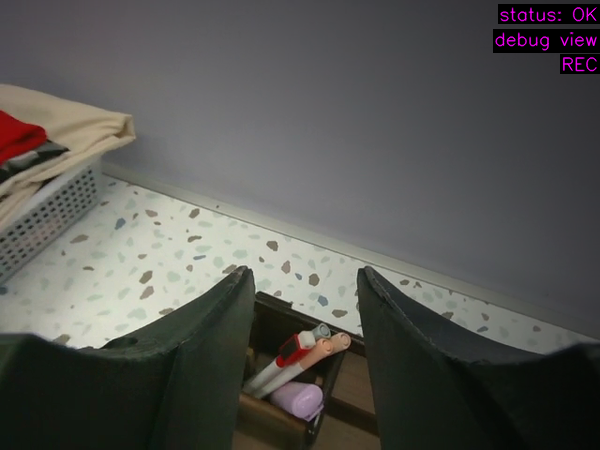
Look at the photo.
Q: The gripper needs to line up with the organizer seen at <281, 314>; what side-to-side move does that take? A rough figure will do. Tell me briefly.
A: Roughly 2 cm to the left for the organizer seen at <281, 314>.
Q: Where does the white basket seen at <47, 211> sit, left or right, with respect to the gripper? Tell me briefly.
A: Confirmed: left.
